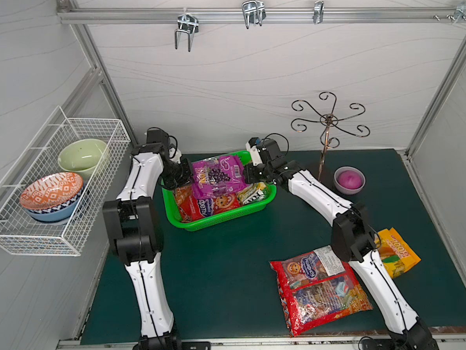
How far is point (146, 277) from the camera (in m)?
0.605
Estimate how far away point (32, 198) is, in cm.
61.6
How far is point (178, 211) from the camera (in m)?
1.016
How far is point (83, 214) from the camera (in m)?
0.618
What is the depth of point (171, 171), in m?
0.846
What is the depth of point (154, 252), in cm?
59.6
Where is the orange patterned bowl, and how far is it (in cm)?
(49, 189), 64.8 cm
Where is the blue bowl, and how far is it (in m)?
(56, 214), 0.577 m
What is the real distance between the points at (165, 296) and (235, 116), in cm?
70.7
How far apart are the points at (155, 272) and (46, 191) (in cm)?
31.1
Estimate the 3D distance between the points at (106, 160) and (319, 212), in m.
0.547
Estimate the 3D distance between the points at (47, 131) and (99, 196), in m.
0.237
